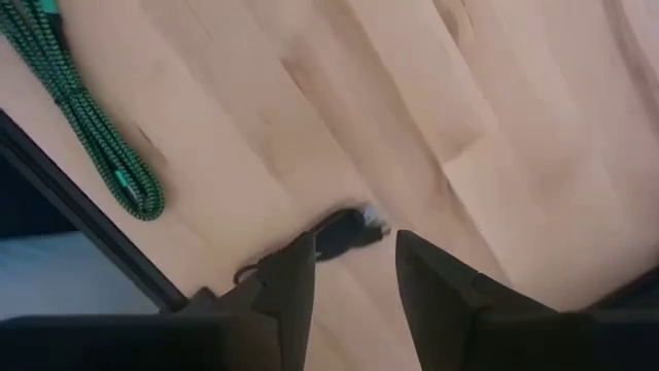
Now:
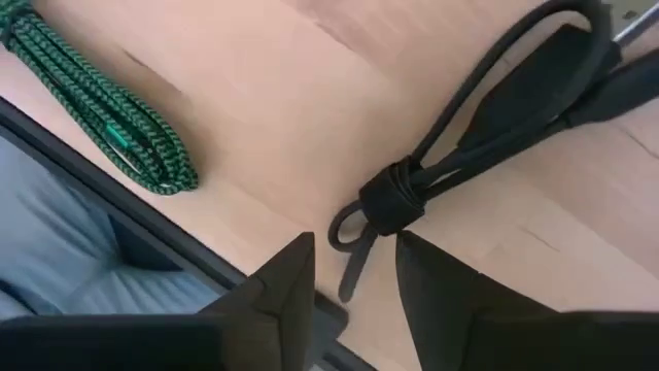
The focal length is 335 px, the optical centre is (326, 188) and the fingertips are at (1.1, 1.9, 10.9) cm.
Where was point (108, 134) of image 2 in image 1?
[116, 177]
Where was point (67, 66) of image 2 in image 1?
[102, 131]
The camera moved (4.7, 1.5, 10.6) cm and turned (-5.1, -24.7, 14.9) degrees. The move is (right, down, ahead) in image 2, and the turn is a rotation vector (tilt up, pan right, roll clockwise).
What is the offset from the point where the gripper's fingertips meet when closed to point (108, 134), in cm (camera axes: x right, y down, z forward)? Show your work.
Same point in image 1: (116, 177)
Lens distortion: small
Without the rotation = (116, 177) rotated by (5.1, 24.7, -14.9) degrees = (281, 180)
Shift in x = 281 − 108 = 173 px
Pixels from centre = 281 − 326 = -45 px
Depth = (focal length × move right − pixels from centre × move ahead) ÷ shift = (335 × 4.7 − (-45) × 10.6) ÷ 173 = (1574.5 − (-477)) ÷ 173 = 2051.5 ÷ 173 = 11.9 cm
Right of the camera = (x − centre x) × depth ÷ focal length = (108 − 326) × 11.9 ÷ 335 = -7.7 cm
Down from the camera = (y − centre y) × depth ÷ focal length = (134 − 188) × 11.9 ÷ 335 = -1.9 cm
Offset = (right, down, depth) − fingertips = (-7.7, -1.9, 11.9) − (1.1, 1.9, 10.9) = (-8.8, -3.8, 1.0) cm
Between the fingers? no
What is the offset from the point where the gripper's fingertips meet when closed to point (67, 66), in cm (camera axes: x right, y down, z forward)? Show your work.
Same point in image 1: (102, 131)
Lens distortion: small
Without the rotation = (102, 131) rotated by (5.1, 24.7, -14.9) degrees = (261, 146)
Shift in x = 261 − 67 = 194 px
Pixels from centre = 261 − 326 = -65 px
Depth = (focal length × move right − pixels from centre × move ahead) ÷ shift = (335 × 4.7 − (-65) × 10.6) ÷ 194 = (1574.5 − (-689)) ÷ 194 = 2263.5 ÷ 194 = 11.7 cm
Right of the camera ≈ -9.2 cm
Down from the camera ≈ -4.3 cm
Offset = (right, down, depth) − fingertips = (-9.2, -4.3, 11.7) − (1.1, 1.9, 10.9) = (-10.3, -6.2, 0.8) cm
Between the fingers? no
